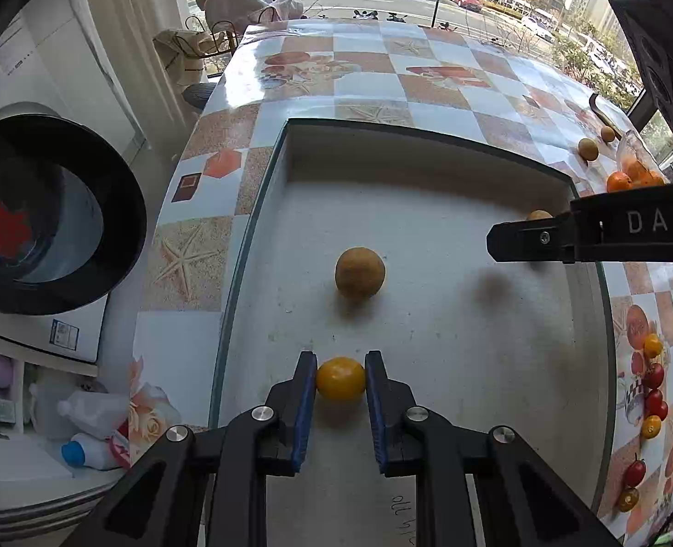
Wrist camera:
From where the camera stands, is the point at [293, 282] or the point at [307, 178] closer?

the point at [293, 282]

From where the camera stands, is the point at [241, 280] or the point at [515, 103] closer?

the point at [241, 280]

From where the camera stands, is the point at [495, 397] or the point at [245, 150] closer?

the point at [495, 397]

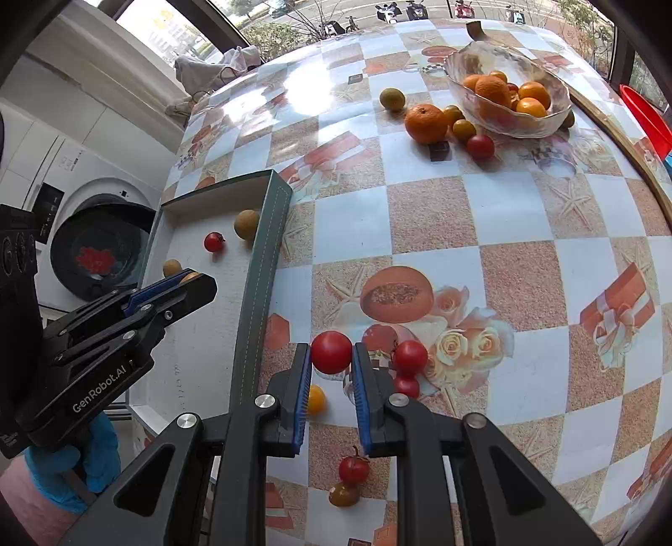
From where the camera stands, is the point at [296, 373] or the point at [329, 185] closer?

the point at [296, 373]

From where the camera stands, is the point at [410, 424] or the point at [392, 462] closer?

the point at [410, 424]

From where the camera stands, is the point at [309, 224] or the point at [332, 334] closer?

the point at [332, 334]

